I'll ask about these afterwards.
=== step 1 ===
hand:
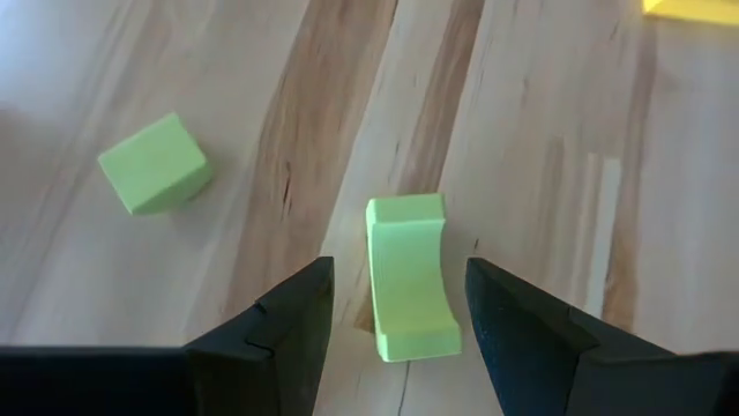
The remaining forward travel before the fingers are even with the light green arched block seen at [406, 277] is 3.1 cm.
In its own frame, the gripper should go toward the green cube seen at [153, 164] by 10.0 cm left and 2.1 cm up.
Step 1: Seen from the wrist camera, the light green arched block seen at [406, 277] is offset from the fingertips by 0.3 cm right.
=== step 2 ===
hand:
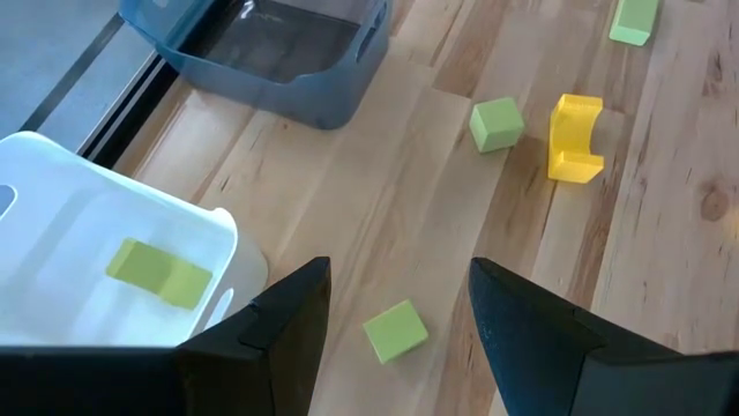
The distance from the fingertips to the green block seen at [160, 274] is 23.8 cm.
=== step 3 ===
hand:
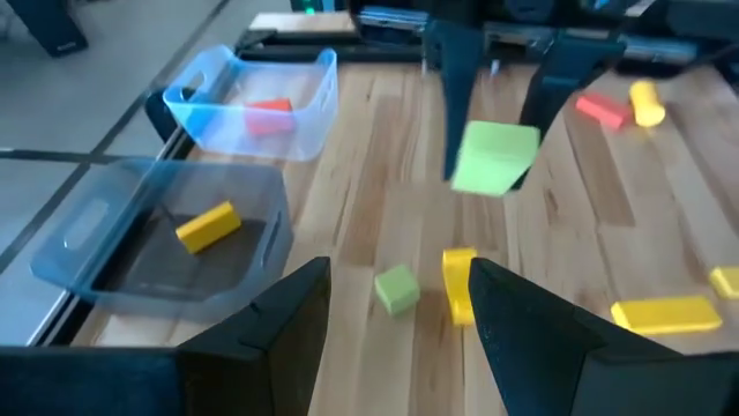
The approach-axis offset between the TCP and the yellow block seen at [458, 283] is 20.8 cm.
